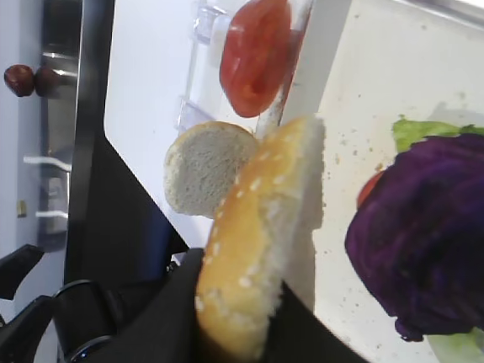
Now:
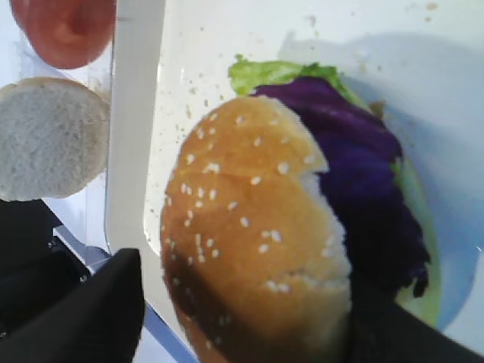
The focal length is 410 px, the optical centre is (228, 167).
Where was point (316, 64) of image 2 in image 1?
[471, 125]
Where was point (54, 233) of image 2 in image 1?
[172, 259]
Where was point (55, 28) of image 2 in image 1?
[244, 87]
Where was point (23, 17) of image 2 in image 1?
[229, 78]
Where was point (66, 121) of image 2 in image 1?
[231, 157]
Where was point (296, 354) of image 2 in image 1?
on the gripper
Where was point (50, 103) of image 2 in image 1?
[224, 141]
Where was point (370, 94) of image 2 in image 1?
out of view
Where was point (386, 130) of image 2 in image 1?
out of view
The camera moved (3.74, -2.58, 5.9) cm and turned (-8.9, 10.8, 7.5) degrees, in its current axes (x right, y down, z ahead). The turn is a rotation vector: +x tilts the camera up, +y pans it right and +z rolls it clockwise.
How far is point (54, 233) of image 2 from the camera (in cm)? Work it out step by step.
In image 1: (172, 259)
Lens distortion: small
Without the rotation = (172, 259) rotated by (8.9, -10.8, -7.5) degrees = (101, 208)
Parallax in x = 101 - 54 = 47 px
Pixels from centre = 101 - 228 = -127 px
Depth = (focal length · move right - pixels from centre · move ahead) / parallax = (410 · 3.74 - (-127) · 5.9) / 47 = (1533.4 - (-749.3)) / 47 = 2282.7 / 47 = 48.6 cm
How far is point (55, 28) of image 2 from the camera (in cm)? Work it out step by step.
In image 1: (244, 87)
Lens distortion: small
Without the rotation = (244, 87) rotated by (8.9, -10.8, -7.5) degrees = (150, 20)
Parallax in x = 150 - 55 = 95 px
Pixels from centre = 150 - 228 = -78 px
Depth = (focal length · move right - pixels from centre · move ahead) / parallax = (410 · 3.74 - (-78) · 5.9) / 95 = (1533.4 - (-460.2)) / 95 = 1993.6 / 95 = 21.0 cm
